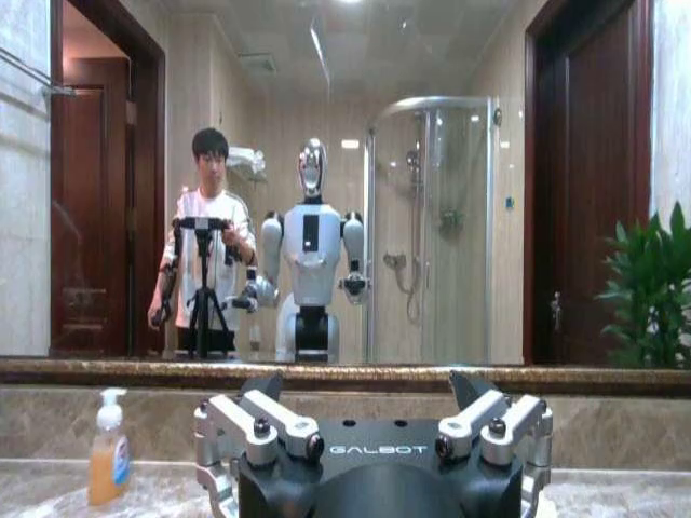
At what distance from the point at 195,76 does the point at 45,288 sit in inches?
52.70

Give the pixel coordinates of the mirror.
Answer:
[432,216]

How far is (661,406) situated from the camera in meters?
0.763

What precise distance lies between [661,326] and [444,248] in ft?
7.081

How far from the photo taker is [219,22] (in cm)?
231.2

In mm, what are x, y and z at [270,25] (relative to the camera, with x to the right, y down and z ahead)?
(-527, -1186, 2339)

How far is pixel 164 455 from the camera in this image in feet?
2.580

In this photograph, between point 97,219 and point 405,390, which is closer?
point 405,390

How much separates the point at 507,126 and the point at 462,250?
3.063ft

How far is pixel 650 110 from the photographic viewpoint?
44.69 inches

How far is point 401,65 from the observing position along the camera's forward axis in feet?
8.913

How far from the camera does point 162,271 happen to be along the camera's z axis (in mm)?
1861

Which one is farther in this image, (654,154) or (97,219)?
(97,219)

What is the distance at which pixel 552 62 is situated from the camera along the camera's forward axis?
1.844 metres

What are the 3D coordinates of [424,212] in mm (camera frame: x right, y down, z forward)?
(664, -332, 3088)

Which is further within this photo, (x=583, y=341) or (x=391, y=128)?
(x=391, y=128)

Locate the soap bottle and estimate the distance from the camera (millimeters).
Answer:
(108,462), 667 millimeters

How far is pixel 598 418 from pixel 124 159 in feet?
8.005

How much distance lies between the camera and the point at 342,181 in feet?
10.407
